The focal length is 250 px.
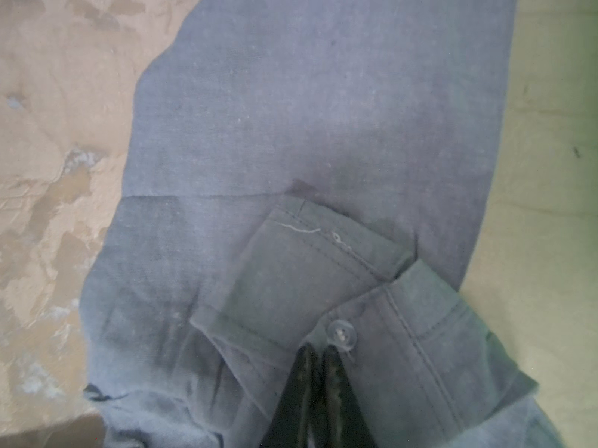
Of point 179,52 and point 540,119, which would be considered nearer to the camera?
point 540,119

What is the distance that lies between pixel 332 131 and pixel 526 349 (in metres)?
0.128

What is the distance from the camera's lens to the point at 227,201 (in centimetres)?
12.4

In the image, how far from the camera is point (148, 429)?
12.1 centimetres

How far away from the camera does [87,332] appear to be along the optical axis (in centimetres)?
12.4

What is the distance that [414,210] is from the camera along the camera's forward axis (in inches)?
4.47

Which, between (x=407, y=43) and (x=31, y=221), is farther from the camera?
(x=31, y=221)

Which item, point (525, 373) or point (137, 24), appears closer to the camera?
point (525, 373)

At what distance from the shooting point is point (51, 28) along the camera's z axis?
144 mm

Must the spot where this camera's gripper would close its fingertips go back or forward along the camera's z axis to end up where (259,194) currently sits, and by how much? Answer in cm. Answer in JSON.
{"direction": "forward", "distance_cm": 2.8}

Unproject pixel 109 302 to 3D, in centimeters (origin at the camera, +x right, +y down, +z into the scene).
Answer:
(-8.7, 3.4, 12.5)

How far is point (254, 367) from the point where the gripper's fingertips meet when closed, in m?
0.027

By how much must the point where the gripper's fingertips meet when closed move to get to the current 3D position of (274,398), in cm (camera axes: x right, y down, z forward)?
(-1.6, 1.5, 0.7)

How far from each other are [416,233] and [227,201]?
3.56 inches

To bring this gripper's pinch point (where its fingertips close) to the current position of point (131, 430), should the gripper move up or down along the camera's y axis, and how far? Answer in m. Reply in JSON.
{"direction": "down", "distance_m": 0.039}

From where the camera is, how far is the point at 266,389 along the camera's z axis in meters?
0.103

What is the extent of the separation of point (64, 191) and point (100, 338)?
2.80 inches

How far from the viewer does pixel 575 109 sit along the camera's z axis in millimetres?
109

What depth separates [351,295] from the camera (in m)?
0.108

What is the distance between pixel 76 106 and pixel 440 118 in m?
0.182

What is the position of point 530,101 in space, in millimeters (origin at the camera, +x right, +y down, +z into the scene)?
(111, -55, 111)

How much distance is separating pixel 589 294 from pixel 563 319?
0.016 m

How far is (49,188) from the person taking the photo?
0.137m

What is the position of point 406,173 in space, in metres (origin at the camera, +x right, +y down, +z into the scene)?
(0.051, -0.023, 0.115)

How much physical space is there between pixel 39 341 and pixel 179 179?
0.327 ft
